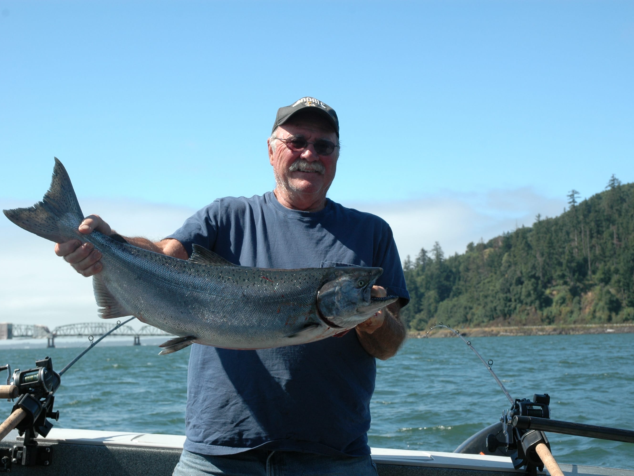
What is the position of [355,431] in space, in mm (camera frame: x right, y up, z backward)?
(240, -1192, -3377)

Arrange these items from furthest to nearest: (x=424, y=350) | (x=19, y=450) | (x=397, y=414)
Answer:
(x=424, y=350), (x=397, y=414), (x=19, y=450)

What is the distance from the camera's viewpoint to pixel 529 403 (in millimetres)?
4115

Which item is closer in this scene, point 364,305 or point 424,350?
point 364,305

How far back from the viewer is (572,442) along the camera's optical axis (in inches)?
453

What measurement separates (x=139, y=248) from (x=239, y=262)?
2.16 ft

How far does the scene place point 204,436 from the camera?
3.28 metres

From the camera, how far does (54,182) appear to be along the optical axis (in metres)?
3.52

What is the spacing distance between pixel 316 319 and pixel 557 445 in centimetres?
1017

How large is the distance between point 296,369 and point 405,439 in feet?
33.8

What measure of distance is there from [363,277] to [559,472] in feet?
5.86

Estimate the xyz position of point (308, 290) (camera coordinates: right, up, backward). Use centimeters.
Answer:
(-5, -32, -329)

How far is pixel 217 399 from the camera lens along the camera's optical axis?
3.33 m

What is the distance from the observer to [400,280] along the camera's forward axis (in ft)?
12.6

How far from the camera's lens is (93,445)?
458cm

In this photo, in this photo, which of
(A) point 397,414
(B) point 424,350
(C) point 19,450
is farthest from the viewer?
(B) point 424,350

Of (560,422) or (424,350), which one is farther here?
(424,350)

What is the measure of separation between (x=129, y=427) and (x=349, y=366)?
1345cm

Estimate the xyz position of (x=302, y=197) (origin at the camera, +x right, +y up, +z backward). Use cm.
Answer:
(-10, 28, -383)

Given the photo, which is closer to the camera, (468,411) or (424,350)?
(468,411)

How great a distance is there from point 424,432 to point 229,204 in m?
11.2

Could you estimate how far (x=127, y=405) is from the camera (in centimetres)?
2022

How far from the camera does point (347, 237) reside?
3787mm
